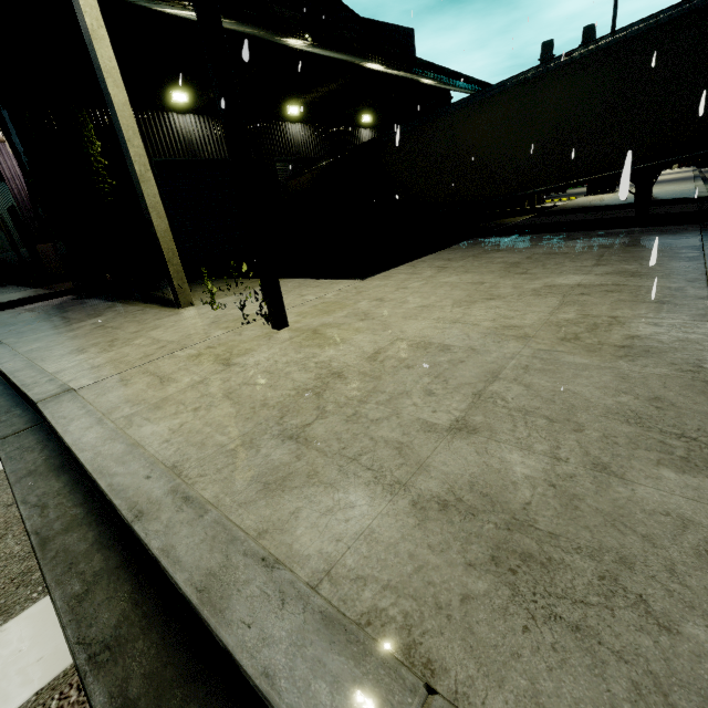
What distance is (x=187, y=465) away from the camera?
2301 mm

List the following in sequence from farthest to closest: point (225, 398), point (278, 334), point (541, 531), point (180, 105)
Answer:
point (180, 105), point (278, 334), point (225, 398), point (541, 531)

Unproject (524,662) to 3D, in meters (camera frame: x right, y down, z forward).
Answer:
(0.54, 0.97, 1.11)

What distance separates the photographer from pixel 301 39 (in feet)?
32.9

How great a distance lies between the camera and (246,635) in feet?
4.19

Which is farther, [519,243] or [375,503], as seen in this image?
[519,243]

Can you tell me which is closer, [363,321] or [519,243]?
[363,321]

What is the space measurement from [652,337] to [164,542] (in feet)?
12.7

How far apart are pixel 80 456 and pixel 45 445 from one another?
1057 millimetres

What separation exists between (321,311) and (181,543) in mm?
4020

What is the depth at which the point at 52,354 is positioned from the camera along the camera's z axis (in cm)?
524

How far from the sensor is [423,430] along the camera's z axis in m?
2.28

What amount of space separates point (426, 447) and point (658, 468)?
1.13 m

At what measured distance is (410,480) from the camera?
190 centimetres

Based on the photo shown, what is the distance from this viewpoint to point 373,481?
6.32 feet

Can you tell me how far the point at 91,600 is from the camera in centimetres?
173

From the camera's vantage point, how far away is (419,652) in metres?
1.18

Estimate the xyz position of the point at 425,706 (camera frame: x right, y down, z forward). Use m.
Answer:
(0.21, 1.04, 1.04)

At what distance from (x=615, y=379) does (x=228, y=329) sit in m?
4.58

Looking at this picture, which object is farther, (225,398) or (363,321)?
(363,321)

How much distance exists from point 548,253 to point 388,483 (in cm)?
681

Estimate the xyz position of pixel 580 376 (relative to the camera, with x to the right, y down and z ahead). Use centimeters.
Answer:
(168, 17, 262)

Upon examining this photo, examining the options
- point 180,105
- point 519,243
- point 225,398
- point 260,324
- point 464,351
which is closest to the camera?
point 225,398
